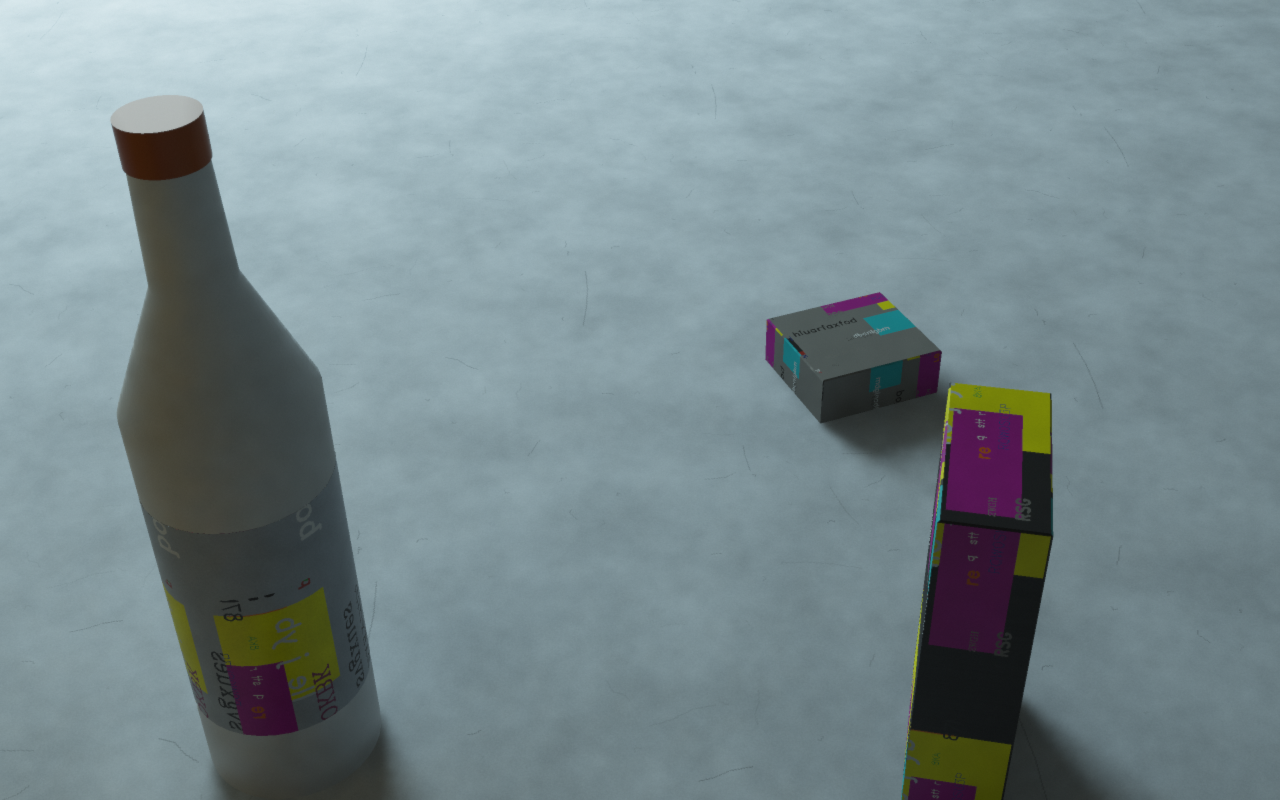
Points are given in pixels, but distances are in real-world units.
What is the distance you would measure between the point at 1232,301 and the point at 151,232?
704 millimetres

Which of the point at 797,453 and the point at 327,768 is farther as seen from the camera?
the point at 797,453

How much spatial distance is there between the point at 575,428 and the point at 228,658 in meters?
0.30

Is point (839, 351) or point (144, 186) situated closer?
point (144, 186)

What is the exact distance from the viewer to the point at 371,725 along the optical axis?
0.65 meters

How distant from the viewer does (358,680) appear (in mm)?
628

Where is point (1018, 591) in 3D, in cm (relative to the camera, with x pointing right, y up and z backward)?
(13.8, -7.0, -53.7)

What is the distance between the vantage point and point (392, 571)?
0.75 m

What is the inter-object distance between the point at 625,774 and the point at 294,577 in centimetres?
17.4

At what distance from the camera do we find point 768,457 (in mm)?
822

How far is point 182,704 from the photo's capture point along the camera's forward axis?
26.78 inches

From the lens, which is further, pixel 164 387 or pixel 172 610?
pixel 172 610

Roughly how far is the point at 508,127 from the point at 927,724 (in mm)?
718

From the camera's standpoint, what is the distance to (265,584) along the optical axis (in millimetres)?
565

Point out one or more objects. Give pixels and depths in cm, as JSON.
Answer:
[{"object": "bottle", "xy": [238, 483], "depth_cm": 53.6}]

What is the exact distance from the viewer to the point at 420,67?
4.190 feet

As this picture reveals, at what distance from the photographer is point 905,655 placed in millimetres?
697

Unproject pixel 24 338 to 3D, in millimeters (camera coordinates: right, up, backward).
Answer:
(-390, 39, -936)
